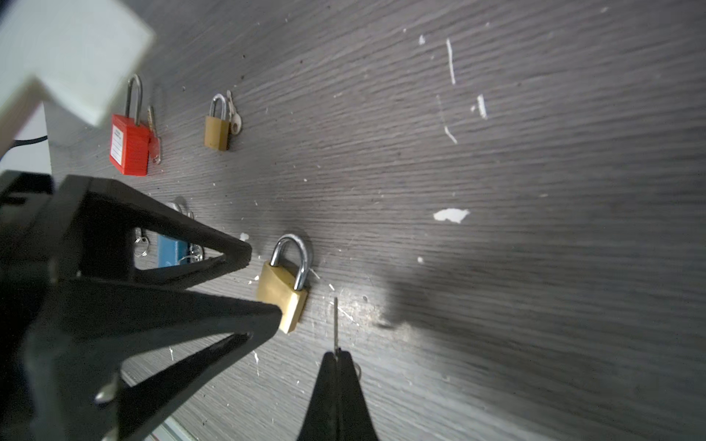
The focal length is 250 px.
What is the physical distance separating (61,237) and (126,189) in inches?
1.87

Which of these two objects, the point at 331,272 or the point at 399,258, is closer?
the point at 399,258

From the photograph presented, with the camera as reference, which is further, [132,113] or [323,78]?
[132,113]

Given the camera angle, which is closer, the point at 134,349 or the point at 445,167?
the point at 134,349

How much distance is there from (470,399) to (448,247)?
0.197 ft

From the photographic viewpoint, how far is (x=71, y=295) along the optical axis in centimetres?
6.7

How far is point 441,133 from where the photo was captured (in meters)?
0.102

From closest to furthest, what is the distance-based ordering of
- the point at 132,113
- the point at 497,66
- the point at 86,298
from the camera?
the point at 86,298 → the point at 497,66 → the point at 132,113

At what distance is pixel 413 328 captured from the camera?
0.115 metres

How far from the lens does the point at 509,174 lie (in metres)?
0.091

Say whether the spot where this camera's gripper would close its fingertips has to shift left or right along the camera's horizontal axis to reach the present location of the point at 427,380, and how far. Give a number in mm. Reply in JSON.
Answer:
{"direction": "right", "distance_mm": 42}

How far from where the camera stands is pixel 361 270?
0.127 meters

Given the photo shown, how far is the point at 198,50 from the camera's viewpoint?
0.189 meters

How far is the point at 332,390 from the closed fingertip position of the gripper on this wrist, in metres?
0.023

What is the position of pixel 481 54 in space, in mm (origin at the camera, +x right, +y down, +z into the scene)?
(54, -59, 92)

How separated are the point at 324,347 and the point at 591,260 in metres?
0.125

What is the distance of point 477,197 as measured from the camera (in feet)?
0.317

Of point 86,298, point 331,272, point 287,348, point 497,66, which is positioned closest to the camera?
point 86,298

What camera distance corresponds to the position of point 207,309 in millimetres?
92

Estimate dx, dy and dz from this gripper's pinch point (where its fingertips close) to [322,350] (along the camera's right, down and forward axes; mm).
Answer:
(-8, 20, 51)

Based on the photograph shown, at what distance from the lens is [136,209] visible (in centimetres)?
11.7

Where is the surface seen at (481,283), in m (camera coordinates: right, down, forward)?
(0.057, 0.023, 0.098)

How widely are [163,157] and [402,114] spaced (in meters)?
0.230

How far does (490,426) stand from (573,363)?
0.132 feet

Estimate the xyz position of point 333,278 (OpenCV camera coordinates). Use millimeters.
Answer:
(-2, 29, 137)

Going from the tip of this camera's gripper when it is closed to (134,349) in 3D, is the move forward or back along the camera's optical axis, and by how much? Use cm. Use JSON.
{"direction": "back", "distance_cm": 2.3}
